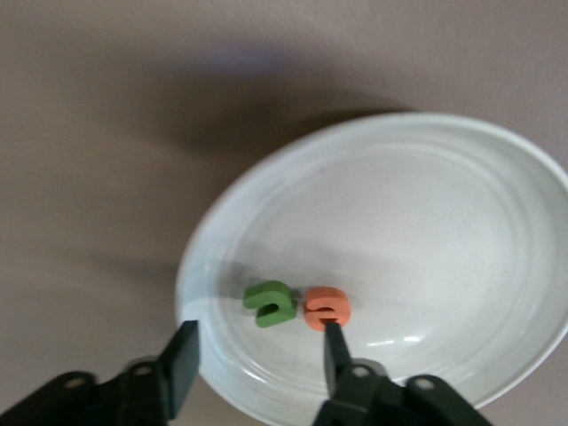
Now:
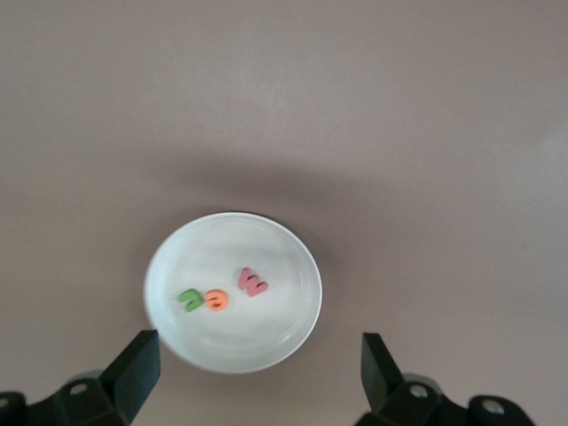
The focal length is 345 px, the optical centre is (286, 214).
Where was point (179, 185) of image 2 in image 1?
[290, 13]
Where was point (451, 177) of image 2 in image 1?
out of view
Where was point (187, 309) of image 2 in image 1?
[262, 322]
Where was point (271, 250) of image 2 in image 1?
[474, 220]
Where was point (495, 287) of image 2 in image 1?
out of view
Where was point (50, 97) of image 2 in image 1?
out of view
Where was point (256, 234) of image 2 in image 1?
[458, 179]
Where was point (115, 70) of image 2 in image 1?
out of view
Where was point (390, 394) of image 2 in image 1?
on the gripper
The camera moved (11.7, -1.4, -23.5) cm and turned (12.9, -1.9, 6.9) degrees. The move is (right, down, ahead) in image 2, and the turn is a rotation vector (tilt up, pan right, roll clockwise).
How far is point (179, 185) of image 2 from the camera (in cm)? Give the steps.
Match in image 1: (290, 13)
Lens distortion: small
With the camera's turn undone = (290, 13) rotated by (-12.9, 1.9, -6.9) degrees = (283, 106)
Parallax in x = 283 - 179 = 104 px
Pixels from centre = 283 - 286 = -3 px
Depth = (focal length * move right - pixels from centre * move ahead) / parallax = (345 * 11.7 - (-3) * (-23.5)) / 104 = (4036.5 - 70.5) / 104 = 3966 / 104 = 38.1 cm
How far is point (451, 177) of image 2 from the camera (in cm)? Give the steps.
Match in image 1: out of view, so can't triangulate
Estimated depth ~ 39.0 cm
